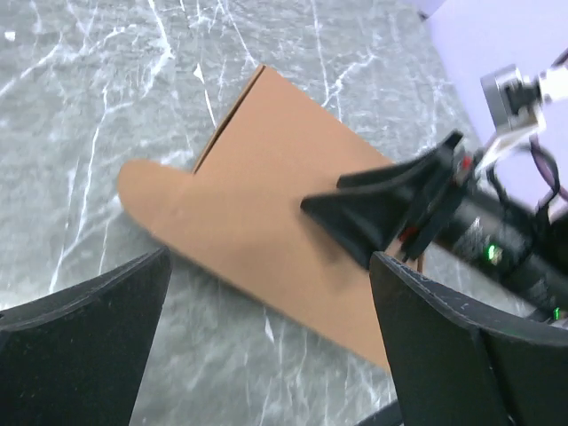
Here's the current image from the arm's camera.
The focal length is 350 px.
Distance of the point at [149, 326] from the lens?
Answer: It's 0.126 m away.
Compute the depth difference, the point at [263, 13] minus the point at [40, 294].
Answer: The point at [263, 13] is farther by 0.254 m.
Please identify which of the point at [166, 199] and the point at [176, 302] is nearest the camera.
Answer: The point at [166, 199] is in front.
Please compute the straight-line distance between the point at [40, 294] and the point at [166, 199].
Answer: 0.118 m or so.
Q: distance between the point at [27, 139] and the point at [149, 326]?
Answer: Somewhere around 0.256 m.
0.2 m — is the point at [270, 174] closer than that to the camera?
Answer: No
From the camera, how far is the point at [27, 139]?
Answer: Depth: 0.290 m.
